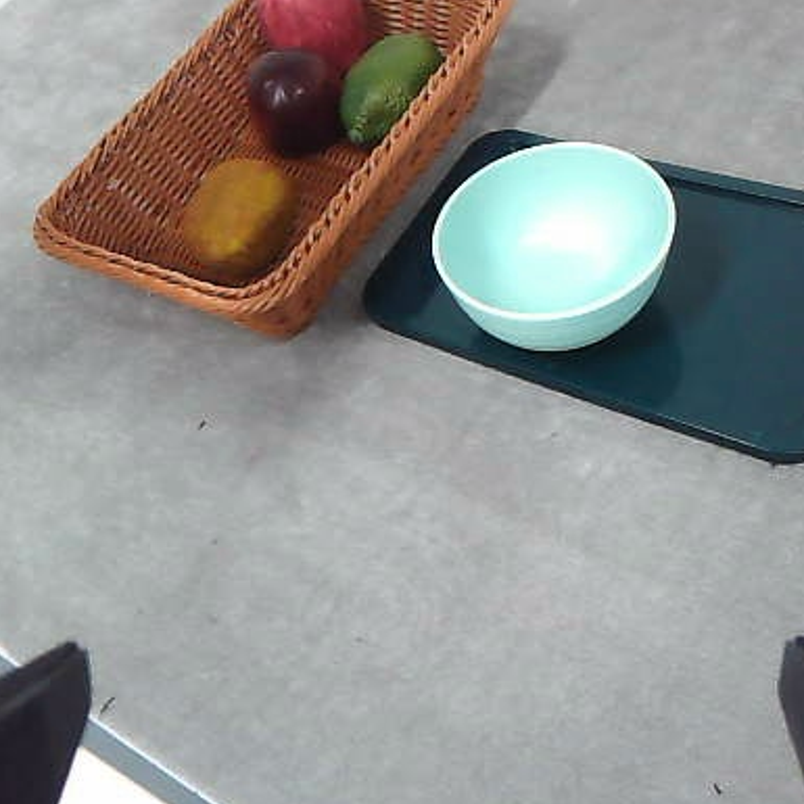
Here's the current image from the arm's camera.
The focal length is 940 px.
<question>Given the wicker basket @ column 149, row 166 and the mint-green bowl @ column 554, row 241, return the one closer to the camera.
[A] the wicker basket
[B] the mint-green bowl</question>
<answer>B</answer>
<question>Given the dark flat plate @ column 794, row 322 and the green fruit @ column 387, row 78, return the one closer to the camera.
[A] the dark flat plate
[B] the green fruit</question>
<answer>A</answer>
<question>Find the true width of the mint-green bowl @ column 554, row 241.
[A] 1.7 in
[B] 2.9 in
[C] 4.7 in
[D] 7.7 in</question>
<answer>C</answer>
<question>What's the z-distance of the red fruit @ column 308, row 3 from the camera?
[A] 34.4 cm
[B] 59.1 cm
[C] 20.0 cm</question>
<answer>B</answer>
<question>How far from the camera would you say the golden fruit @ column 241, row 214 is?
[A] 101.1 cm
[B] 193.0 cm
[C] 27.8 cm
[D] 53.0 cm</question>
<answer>D</answer>
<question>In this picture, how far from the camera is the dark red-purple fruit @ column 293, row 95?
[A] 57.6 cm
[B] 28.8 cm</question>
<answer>A</answer>
